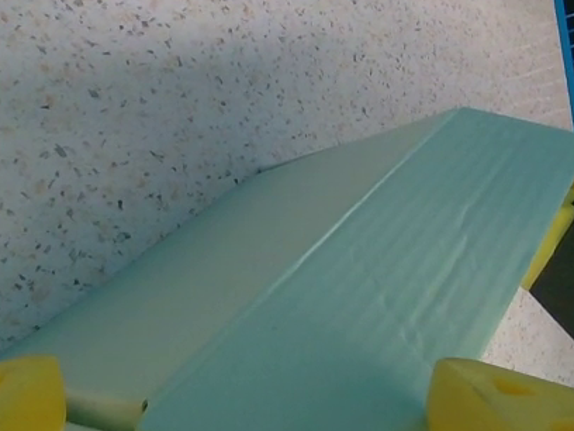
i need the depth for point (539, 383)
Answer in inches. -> Approximately 3.3 inches.
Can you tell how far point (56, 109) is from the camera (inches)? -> Depth: 7.3 inches.
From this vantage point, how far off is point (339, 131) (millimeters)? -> The camera is 304 millimeters from point (339, 131).
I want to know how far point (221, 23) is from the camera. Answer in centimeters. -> About 24.7 centimeters from the camera.
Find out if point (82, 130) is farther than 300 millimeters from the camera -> No.
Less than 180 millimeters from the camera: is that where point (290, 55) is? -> No.
